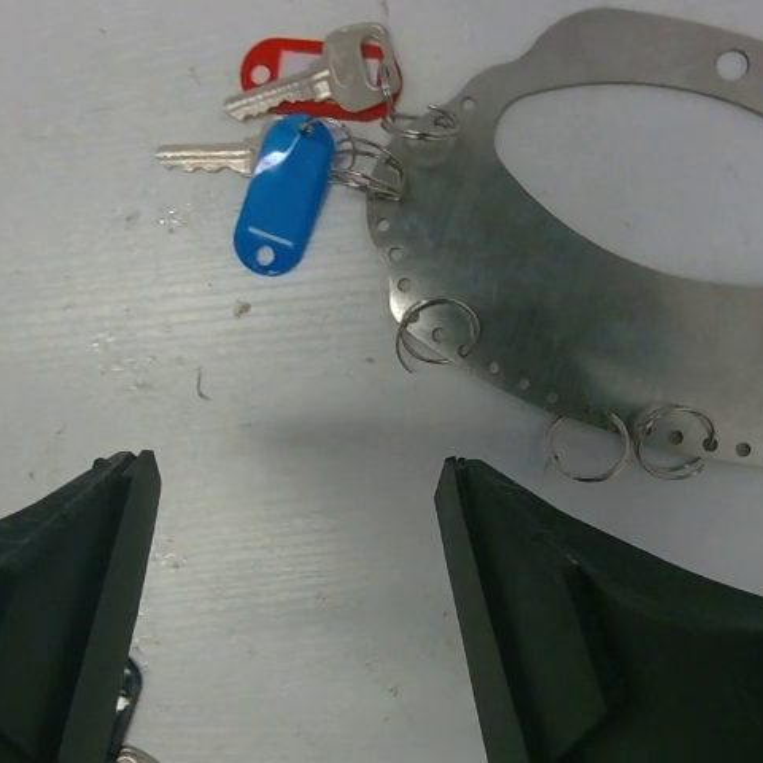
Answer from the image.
Operator: Determine the length of the blue-tagged key near <286, 196>. In centimeters, please. Tell me briefly.
Robot: Looks like 5 centimeters.
Operator: will need to grip the blue-tagged key near <286, 196>, how wide is it
In centimeters, please. Tell me briefly.
Robot: Somewhere near 2 centimeters.
Operator: the depth at the red-tagged key near <286, 65>? In centimeters, please. Tell me briefly.
Robot: 21 centimeters from the camera.
Operator: Please tell me the depth of the blue-tagged key near <286, 196> as seen from the camera. In centimeters, please. Tell me briefly.
Robot: Approximately 21 centimeters.
